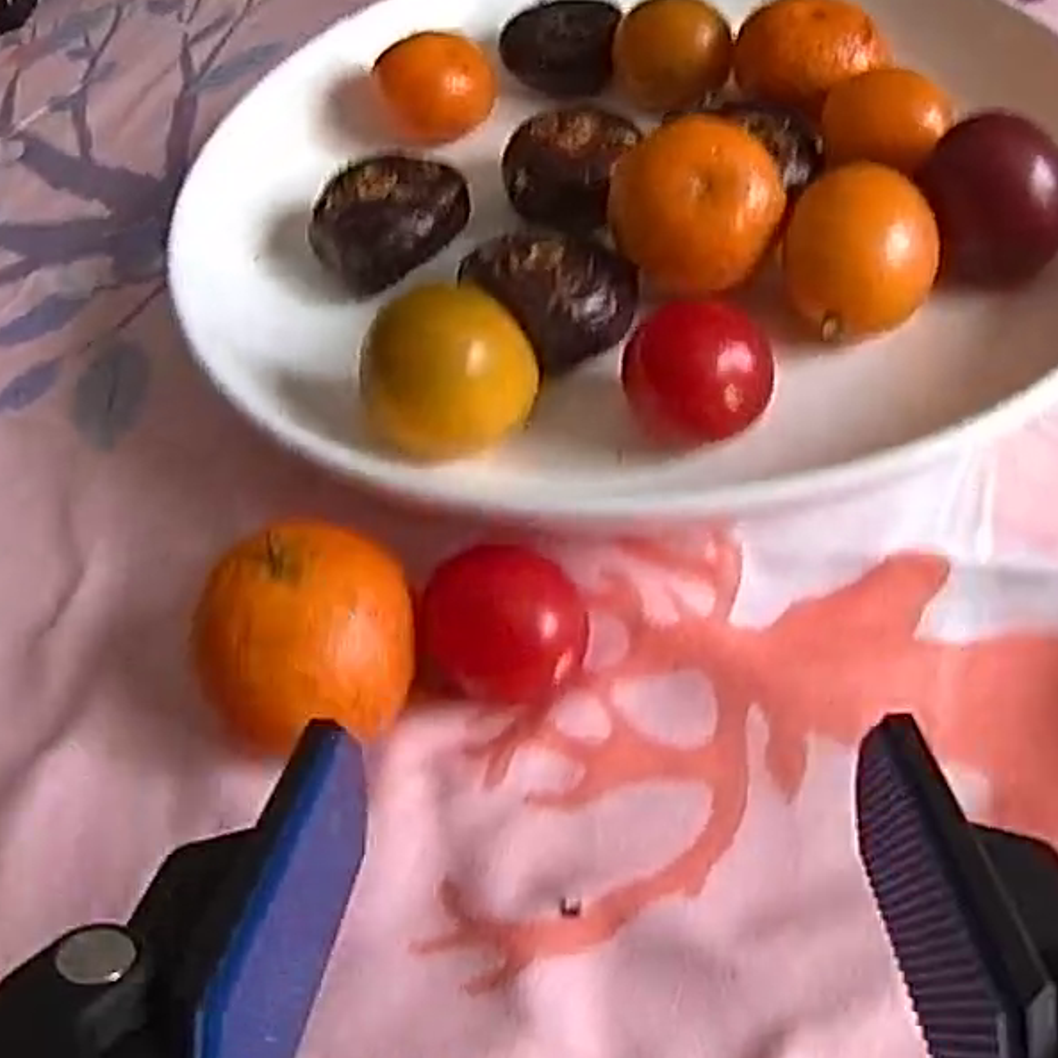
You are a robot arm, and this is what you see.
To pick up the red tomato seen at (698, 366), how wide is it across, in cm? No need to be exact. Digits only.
3
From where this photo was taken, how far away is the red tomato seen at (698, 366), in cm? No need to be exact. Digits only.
22
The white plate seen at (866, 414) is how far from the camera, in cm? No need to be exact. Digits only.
23
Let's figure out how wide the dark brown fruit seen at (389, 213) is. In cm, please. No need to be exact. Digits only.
4
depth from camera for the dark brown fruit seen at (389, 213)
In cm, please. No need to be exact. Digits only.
27
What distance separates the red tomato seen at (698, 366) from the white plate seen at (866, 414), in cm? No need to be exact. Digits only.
4
